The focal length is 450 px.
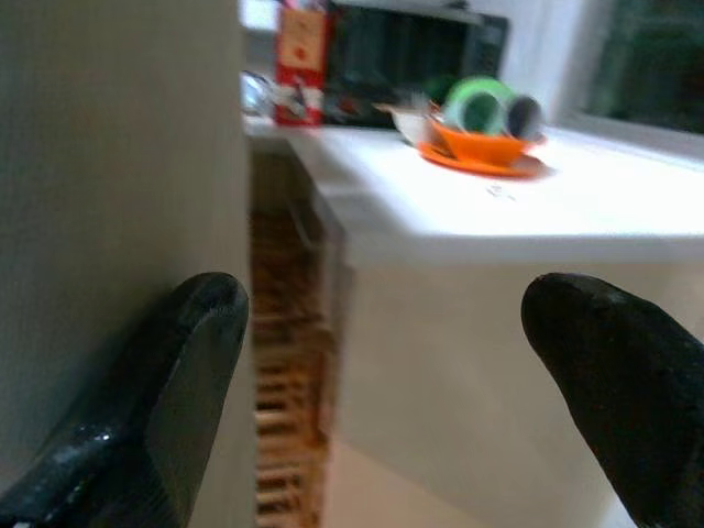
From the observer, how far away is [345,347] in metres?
0.480

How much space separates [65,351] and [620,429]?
89 mm

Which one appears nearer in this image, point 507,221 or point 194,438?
point 194,438

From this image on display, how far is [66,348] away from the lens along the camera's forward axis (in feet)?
0.228

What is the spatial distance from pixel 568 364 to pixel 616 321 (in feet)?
0.052

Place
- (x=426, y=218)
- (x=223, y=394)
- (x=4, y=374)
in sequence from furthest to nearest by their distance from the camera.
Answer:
(x=426, y=218)
(x=223, y=394)
(x=4, y=374)

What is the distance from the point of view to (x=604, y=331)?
0.076 m

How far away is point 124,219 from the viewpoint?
0.079 m

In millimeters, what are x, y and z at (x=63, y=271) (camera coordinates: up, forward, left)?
(-2, 68, 44)

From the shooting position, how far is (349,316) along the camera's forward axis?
459 mm

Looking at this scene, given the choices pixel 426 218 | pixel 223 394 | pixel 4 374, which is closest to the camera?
pixel 4 374

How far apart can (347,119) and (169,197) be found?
98.3 centimetres

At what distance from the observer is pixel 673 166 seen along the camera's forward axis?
822mm

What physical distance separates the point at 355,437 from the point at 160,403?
53.4cm

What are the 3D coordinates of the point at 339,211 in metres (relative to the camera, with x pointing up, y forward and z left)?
(0.049, 0.466, 0.014)

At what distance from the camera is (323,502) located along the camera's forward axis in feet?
2.019

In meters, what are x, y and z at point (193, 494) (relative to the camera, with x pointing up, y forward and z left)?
(-0.039, 0.073, 0.026)

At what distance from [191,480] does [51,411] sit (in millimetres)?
24

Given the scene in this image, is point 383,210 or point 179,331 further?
point 383,210

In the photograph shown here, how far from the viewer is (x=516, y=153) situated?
68.5 centimetres

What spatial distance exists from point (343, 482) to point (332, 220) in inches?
14.21

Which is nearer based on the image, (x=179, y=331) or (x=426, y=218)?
(x=179, y=331)

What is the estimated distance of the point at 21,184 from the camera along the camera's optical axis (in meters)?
0.061
